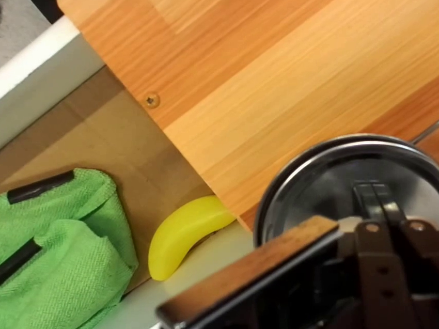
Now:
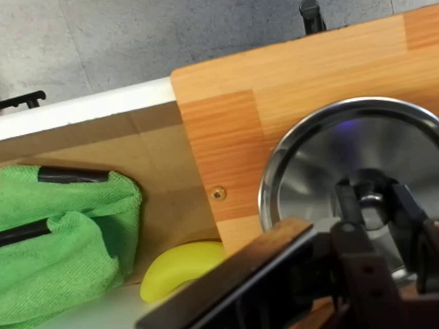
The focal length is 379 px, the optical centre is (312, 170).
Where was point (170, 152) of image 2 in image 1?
[121, 127]
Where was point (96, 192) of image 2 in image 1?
[71, 196]
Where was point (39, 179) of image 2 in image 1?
[11, 202]
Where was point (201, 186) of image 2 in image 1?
[165, 149]
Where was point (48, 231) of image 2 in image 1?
[39, 247]
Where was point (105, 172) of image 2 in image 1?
[70, 171]
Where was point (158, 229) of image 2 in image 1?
[144, 211]
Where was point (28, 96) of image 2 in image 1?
hidden
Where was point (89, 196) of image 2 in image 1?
[65, 203]
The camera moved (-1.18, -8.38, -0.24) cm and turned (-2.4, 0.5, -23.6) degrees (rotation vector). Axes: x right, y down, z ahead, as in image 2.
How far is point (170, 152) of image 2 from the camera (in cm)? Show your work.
In image 1: (121, 127)
Lens distortion: small
Without the rotation = (121, 127) rotated by (2.4, -0.5, 23.6) degrees = (152, 36)
Shift in y = 36 - 152 = -116 px
Pixels from centre = 36 - 170 = -134 px
Depth = (focal length × move down - pixels from centre × move ahead) / shift = (379 × (-8.38) - (-134) × (-0.24)) / (-116) = (-3176.02 - 32.16) / (-116) = -3208.18 / (-116) = 27.7 cm
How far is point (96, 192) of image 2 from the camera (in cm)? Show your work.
In image 1: (71, 196)
Lens distortion: small
Without the rotation = (71, 196) rotated by (2.4, -0.5, 23.6) degrees = (79, 80)
Shift in y = 80 - 192 = -112 px
Pixels from centre = 80 - 170 = -90 px
Depth = (focal length × move down - pixels from centre × move ahead) / shift = (379 × (-8.38) - (-90) × (-0.24)) / (-112) = (-3176.02 - 21.6) / (-112) = -3197.62 / (-112) = 28.6 cm
